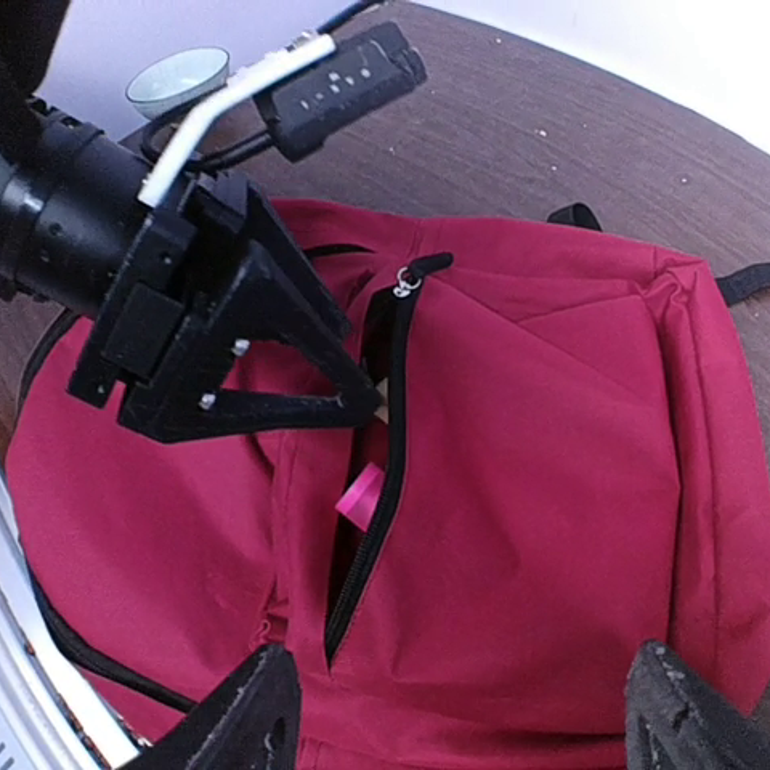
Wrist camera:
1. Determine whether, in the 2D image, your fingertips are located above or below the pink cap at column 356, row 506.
In the 2D image, the fingertips are below the pink cap at column 356, row 506.
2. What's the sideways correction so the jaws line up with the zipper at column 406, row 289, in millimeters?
Probably 26 mm left.
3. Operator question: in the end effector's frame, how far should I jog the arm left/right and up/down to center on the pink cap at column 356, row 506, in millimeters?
It's 42 mm left and 51 mm down.
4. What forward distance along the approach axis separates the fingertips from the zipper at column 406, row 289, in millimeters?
Estimated 212 mm.
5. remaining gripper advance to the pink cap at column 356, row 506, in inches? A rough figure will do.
Approximately 5 in.
